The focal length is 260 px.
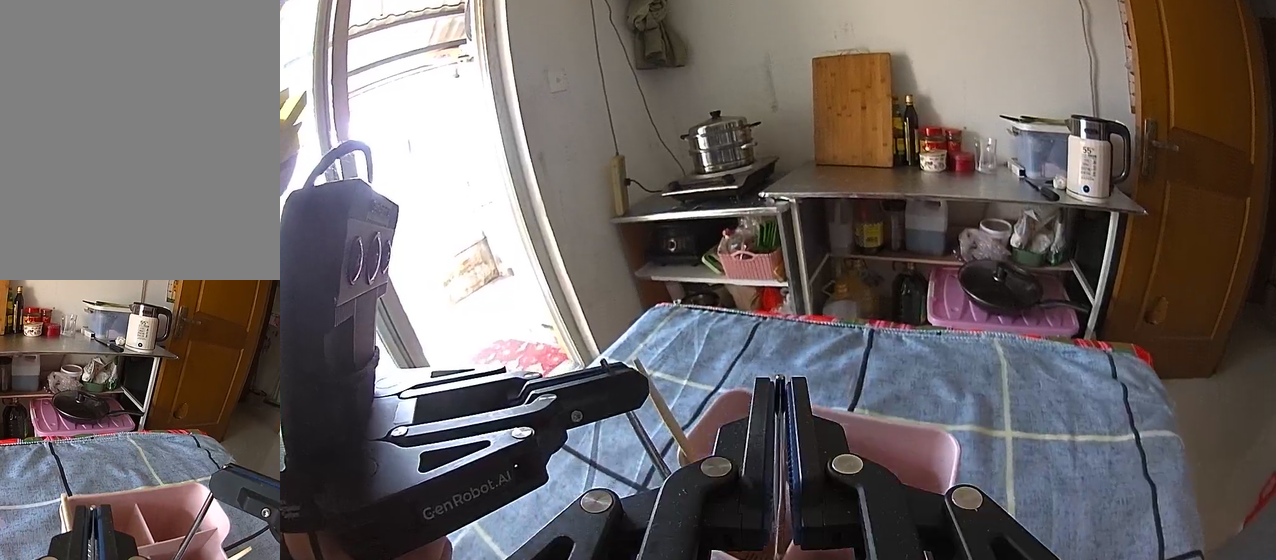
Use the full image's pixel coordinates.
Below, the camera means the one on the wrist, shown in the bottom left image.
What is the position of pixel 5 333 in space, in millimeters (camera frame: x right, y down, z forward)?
(-697, -490, 1185)

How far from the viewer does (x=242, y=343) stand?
1.642 metres

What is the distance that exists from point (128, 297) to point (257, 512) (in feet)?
5.243

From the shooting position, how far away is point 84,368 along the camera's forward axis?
4.907 ft

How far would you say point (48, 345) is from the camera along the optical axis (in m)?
1.085

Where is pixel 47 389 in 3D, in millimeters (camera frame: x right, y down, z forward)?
(-524, -184, 1392)

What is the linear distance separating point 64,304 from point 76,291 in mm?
103

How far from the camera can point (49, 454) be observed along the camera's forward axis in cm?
43.8

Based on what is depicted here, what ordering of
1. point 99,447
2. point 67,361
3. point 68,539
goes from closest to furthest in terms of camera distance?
point 68,539 → point 99,447 → point 67,361

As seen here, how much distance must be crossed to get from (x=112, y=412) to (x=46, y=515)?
3.243 ft

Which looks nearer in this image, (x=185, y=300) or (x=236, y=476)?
(x=236, y=476)

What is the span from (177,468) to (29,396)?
111.0 centimetres

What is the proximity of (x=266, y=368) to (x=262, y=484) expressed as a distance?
3.773 m

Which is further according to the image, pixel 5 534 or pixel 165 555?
pixel 5 534

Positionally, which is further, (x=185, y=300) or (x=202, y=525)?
(x=185, y=300)

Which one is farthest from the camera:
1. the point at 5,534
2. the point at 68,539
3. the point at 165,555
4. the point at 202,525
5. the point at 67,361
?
the point at 67,361

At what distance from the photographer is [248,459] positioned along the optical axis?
2.041 meters

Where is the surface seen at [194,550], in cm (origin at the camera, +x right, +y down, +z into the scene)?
(6.0, 12.9, 23.2)

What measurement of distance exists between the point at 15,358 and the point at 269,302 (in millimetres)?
3042

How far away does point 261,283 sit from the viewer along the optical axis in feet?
4.749

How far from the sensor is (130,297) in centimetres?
149.1

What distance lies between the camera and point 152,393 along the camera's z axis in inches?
58.69

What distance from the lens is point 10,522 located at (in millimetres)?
294
